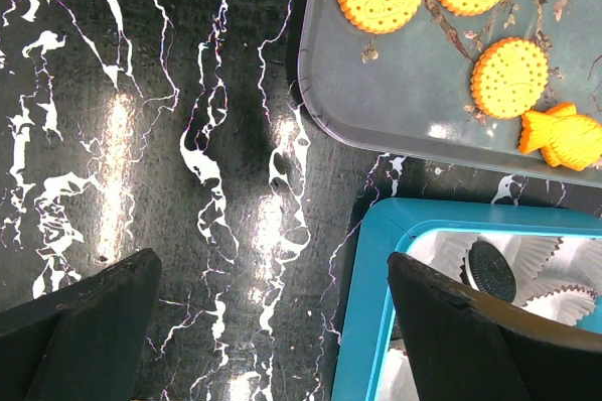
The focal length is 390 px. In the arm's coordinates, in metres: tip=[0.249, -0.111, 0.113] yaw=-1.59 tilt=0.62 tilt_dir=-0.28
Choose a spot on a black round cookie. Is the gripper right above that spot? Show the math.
Black round cookie: at (488, 273)
Going straight down, the gripper lands at: (248, 194)
Offset right in the image ~ 0.159 m
Offset up in the image ~ -0.053 m
Image right, in the arm's axes = (cos(yaw), sin(yaw)) = (cos(-1.59), sin(-1.59)) = (-0.019, -1.000)
Image up, in the arm's axes = (-sin(yaw), cos(yaw)) = (1.000, -0.019)
Move = offset right * image right + offset up * image up = 0.159 * (-0.019, -1.000) + (-0.053) * (1.000, -0.019) = (-0.056, -0.158) m
Target = tip + move = (0.249, -0.111) + (-0.056, -0.158) = (0.193, -0.269) m
Distance to move = sqrt((-0.056)**2 + (-0.158)**2) = 0.168 m
Lined up (within 0.02 m)? 0.168 >= 0.02, so no
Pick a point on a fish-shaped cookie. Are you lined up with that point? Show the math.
Fish-shaped cookie: at (567, 137)
Going straight down, the gripper lands at: (248, 194)
Offset right in the image ~ 0.207 m
Offset up in the image ~ 0.037 m
Image right, in the arm's axes = (cos(yaw), sin(yaw)) = (cos(-1.59), sin(-1.59)) = (-0.019, -1.000)
Image up, in the arm's axes = (-sin(yaw), cos(yaw)) = (1.000, -0.019)
Move = offset right * image right + offset up * image up = 0.207 * (-0.019, -1.000) + 0.037 * (1.000, -0.019) = (0.033, -0.208) m
Target = tip + move = (0.249, -0.111) + (0.033, -0.208) = (0.282, -0.319) m
Distance to move = sqrt(0.033**2 + (-0.208)**2) = 0.211 m
Lined up (within 0.02 m)? 0.211 >= 0.02, so no
